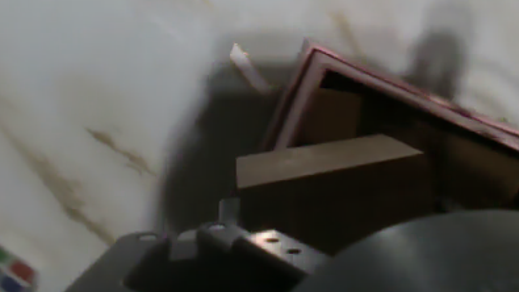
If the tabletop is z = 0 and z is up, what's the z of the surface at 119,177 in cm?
0.0 cm
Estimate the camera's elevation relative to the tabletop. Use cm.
33.6 cm
